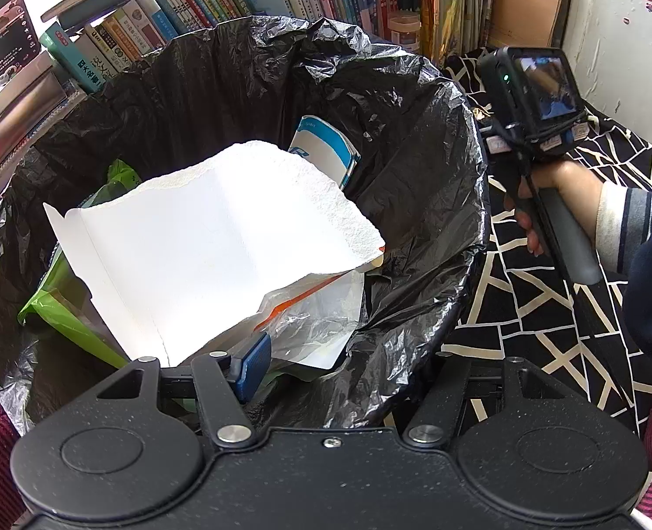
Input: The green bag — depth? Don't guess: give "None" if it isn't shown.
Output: approximately 14.5 cm
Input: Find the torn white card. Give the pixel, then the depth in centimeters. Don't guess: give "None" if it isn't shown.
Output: [212, 247], 17.4 cm
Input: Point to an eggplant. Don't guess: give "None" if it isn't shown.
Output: None
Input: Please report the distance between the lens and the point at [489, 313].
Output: approximately 29.9 cm
